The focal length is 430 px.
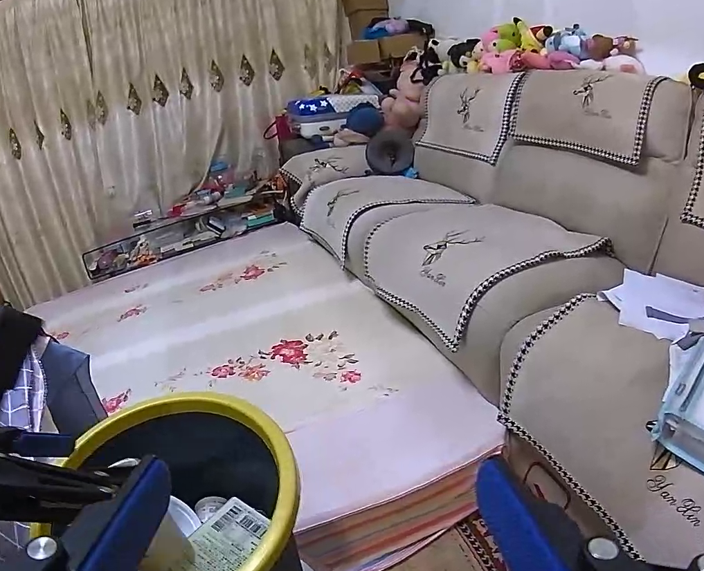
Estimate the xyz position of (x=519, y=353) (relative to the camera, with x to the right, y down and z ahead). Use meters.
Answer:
(0.321, 0.121, 0.763)

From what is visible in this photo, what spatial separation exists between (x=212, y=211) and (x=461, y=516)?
210.9 cm

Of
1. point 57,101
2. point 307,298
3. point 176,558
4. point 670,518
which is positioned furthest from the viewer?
point 57,101

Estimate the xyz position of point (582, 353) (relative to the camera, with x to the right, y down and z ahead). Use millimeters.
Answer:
(402, 104, 656)

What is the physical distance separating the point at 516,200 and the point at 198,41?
6.953 feet

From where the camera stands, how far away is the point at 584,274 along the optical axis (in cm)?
91.0

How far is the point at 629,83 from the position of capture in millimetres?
970

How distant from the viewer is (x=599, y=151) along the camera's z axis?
108.6cm

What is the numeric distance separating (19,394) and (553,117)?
1543mm

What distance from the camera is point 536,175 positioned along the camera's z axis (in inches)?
52.41

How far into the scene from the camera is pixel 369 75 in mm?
2374

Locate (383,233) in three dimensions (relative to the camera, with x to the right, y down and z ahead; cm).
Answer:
(10.0, -16.2, 132.7)

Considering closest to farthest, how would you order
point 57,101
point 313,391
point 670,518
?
point 670,518 < point 313,391 < point 57,101

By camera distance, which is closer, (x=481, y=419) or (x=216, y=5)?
(x=481, y=419)

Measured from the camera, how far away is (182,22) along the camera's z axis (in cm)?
215.0

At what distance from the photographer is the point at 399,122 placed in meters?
2.131

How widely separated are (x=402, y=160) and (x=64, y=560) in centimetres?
210.4

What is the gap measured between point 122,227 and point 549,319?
2.570 m

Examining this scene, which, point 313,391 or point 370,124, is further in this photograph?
point 370,124

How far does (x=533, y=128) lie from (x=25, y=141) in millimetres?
2741

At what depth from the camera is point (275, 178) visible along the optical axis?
2.668m

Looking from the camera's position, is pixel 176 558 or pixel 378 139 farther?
pixel 378 139

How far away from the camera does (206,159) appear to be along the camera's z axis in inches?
101.52
